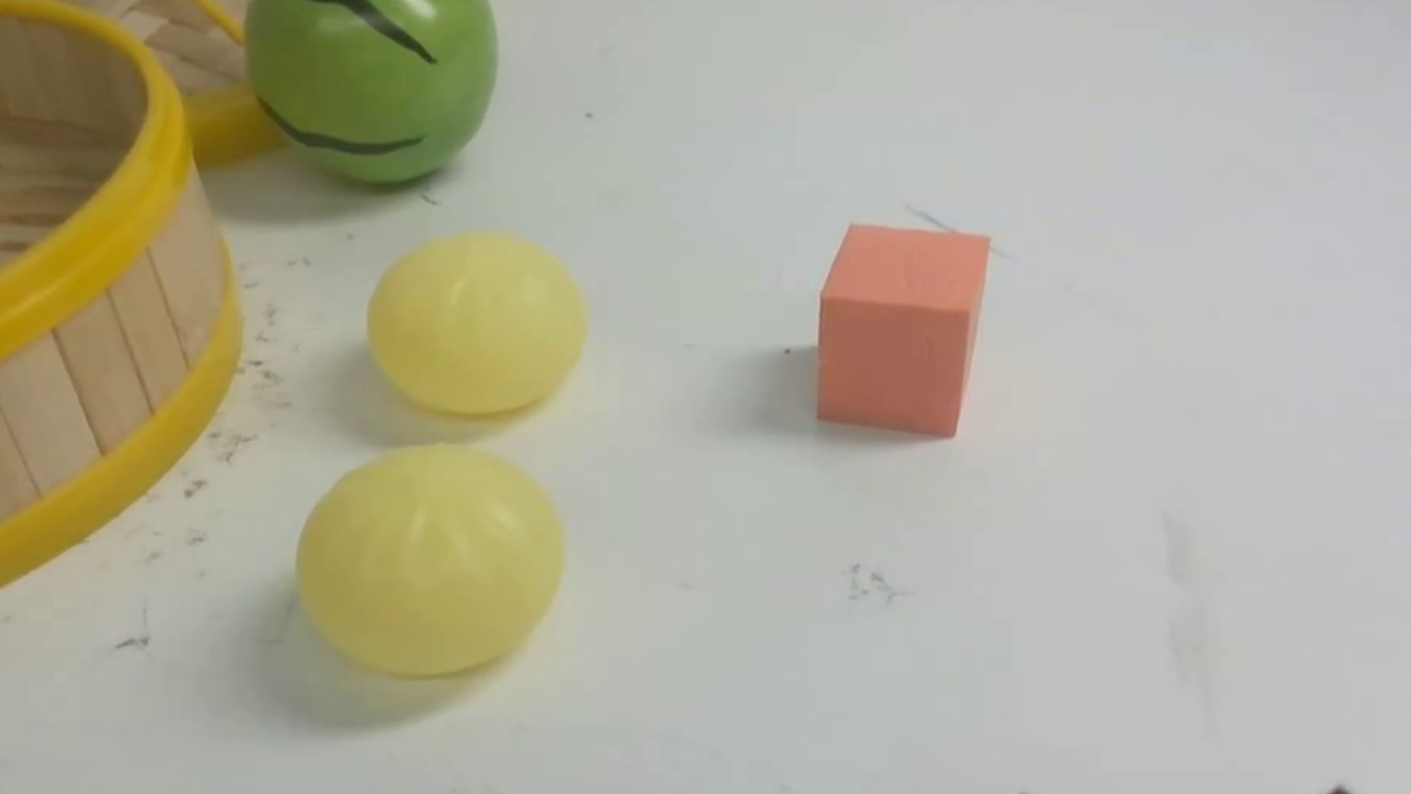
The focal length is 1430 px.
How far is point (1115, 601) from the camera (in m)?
0.31
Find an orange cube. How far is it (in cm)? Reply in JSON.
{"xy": [901, 295], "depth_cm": 32.7}
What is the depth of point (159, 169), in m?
0.33
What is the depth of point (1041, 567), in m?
0.32
